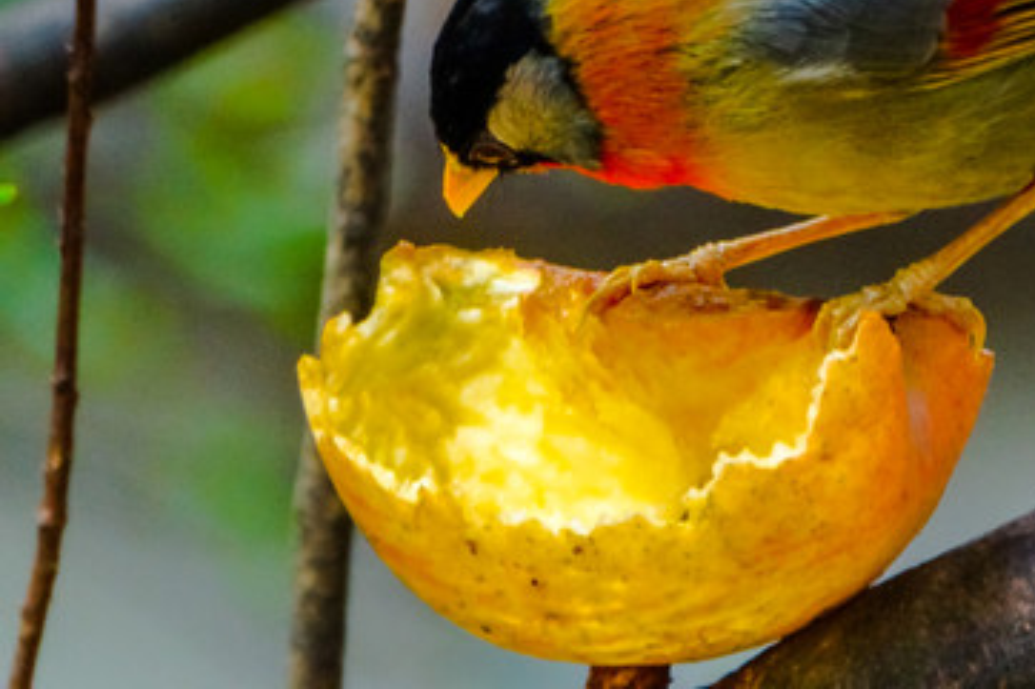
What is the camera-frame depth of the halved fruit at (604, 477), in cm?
217.4
